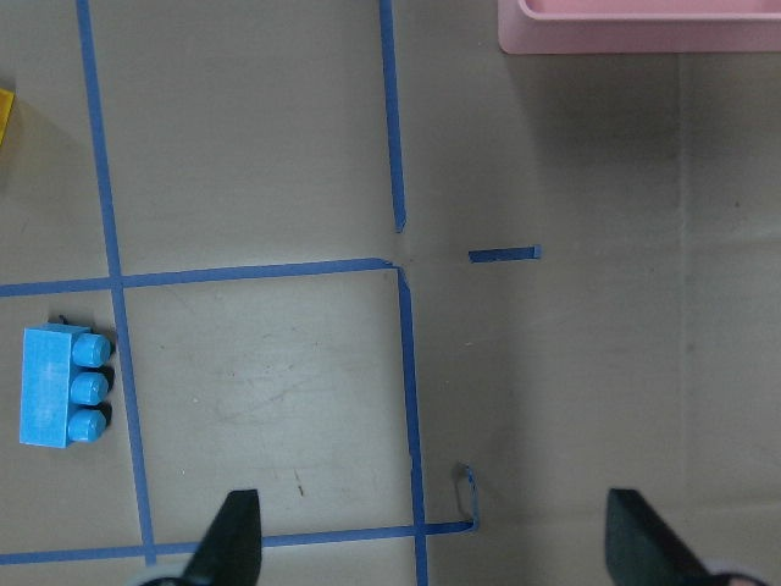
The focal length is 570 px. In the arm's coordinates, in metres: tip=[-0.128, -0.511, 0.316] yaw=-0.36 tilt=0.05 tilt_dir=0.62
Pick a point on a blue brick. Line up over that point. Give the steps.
Blue brick: pixel (61, 383)
Spot straight below the gripper: (400, 336)
Gap right in the picture ≈ -0.272 m
Gap up in the picture ≈ -0.027 m
Picture right, in the arm's axes = (cos(yaw), sin(yaw)) = (cos(-0.36), sin(-0.36)) = (0.936, -0.352)
Picture up, in the arm's axes = (-sin(yaw), cos(yaw)) = (0.352, 0.936)
Move = gap right × picture right + gap up × picture up = -0.272 × (0.936, -0.352) + (-0.027) × (0.352, 0.936) = (-0.264, 0.070) m
Goal = tip + move = (-0.128, -0.511) + (-0.264, 0.070) = (-0.392, -0.441) m
Distance to move = √((-0.264)² + 0.070²) = 0.273 m
Lined up before moving (within 0.02 m)? 0.273 ≥ 0.02, so no
